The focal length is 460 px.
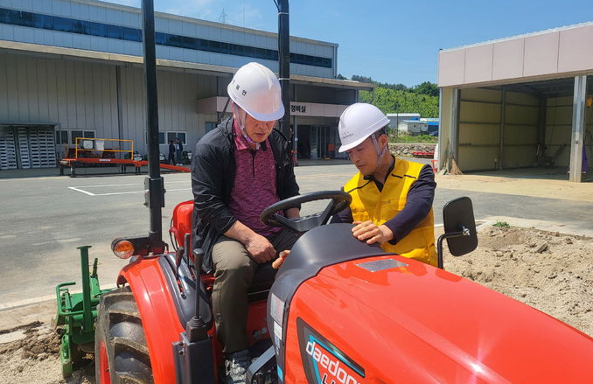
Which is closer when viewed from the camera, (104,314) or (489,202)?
(104,314)

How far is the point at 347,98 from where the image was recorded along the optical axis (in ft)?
113

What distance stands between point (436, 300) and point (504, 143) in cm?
2389

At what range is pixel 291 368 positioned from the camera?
1.46 meters

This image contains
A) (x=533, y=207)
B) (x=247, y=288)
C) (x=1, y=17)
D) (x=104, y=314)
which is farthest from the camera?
(x=1, y=17)

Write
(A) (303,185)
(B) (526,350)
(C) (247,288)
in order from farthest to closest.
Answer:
(A) (303,185) > (C) (247,288) > (B) (526,350)

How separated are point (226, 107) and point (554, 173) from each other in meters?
21.3

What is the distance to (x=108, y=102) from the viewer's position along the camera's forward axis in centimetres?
2473

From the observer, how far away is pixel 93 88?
24.3 m

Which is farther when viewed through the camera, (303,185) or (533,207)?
(303,185)

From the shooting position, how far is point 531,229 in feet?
23.5

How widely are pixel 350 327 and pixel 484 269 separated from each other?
4.23 meters

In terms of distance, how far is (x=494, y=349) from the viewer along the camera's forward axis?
1107 millimetres

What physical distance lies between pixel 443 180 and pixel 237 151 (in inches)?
623

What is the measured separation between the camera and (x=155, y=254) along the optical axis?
2.82 m

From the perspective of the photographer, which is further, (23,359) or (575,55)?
(575,55)

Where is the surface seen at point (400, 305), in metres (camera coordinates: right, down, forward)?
(0.29, 0.32, 1.30)

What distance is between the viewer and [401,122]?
209ft

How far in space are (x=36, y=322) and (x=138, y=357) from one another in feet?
7.10

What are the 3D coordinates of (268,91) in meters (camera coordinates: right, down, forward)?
(-0.13, -0.47, 2.19)

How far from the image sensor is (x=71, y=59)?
68.9 feet

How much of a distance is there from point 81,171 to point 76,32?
10074 mm

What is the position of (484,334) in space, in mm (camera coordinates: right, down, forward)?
(473, 358, 1166)
